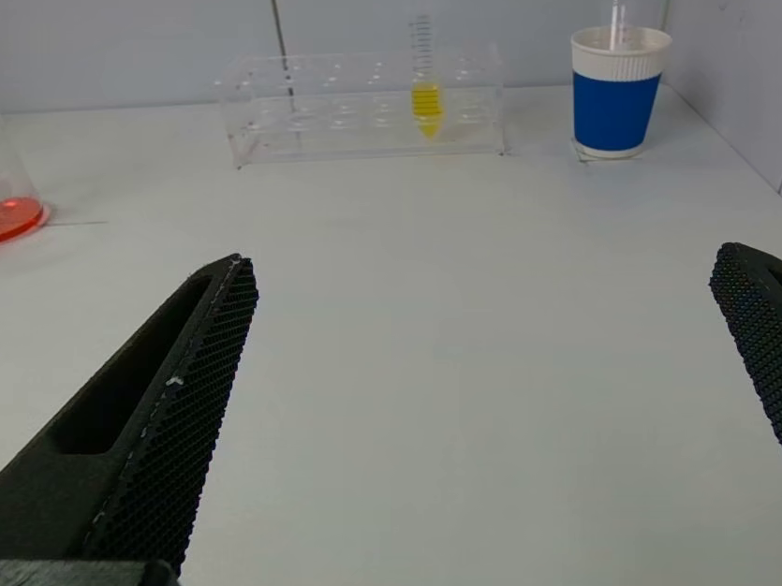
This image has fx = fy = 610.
Please report the distance between the lens and the cup seen at (617, 68).

About 45.8cm.

I need the width of the cup seen at (617, 68).

Probably around 6.3cm.

Check the length of the cup seen at (617, 68).

close to 10.2cm

